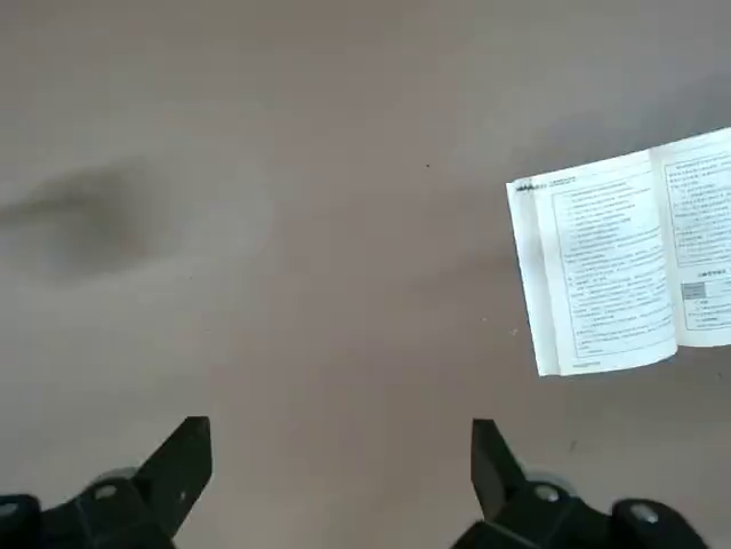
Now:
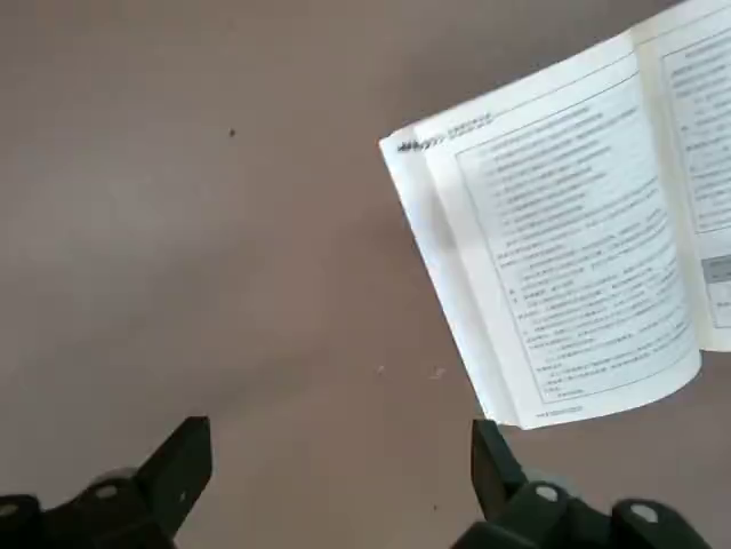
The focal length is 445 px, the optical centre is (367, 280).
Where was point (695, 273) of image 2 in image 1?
[676, 291]
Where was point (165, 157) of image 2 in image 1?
[388, 169]
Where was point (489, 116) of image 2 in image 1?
[574, 177]
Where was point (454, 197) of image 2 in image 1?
[546, 217]
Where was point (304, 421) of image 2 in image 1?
[423, 347]
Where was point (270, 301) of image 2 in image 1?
[424, 263]
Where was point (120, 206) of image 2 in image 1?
[355, 191]
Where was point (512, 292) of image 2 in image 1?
[569, 279]
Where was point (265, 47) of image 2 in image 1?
[458, 123]
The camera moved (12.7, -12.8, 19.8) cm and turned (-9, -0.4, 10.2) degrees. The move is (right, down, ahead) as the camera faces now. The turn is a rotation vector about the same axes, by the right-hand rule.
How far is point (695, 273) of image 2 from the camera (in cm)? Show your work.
Same point in image 1: (676, 291)
Lens distortion: small
With the camera's turn undone = (676, 291) rotated by (9, 0.4, -10.2) degrees = (677, 164)
Disparity in y = 164 - 273 = -109 px
Pixels from centre = 164 - 280 = -116 px
Depth = (focal length * move down - pixels from centre * move ahead) / disparity = (445 * (-12.8) - (-116) * 19.8) / (-109) = (-5696 - (-2296.8)) / (-109) = -3399.2 / (-109) = 31.2 cm
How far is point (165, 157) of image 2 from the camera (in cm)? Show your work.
Same point in image 1: (388, 169)
Lens distortion: small
With the camera's turn undone = (388, 169) rotated by (9, 0.4, -10.2) degrees = (365, 89)
Disparity in x = 365 - 165 = 200 px
Pixels from centre = 365 - 367 = -2 px
Depth = (focal length * move right - pixels from centre * move ahead) / disparity = (445 * 12.7 - (-2) * 19.8) / 200 = (5651.5 - (-39.6)) / 200 = 5691.1 / 200 = 28.5 cm
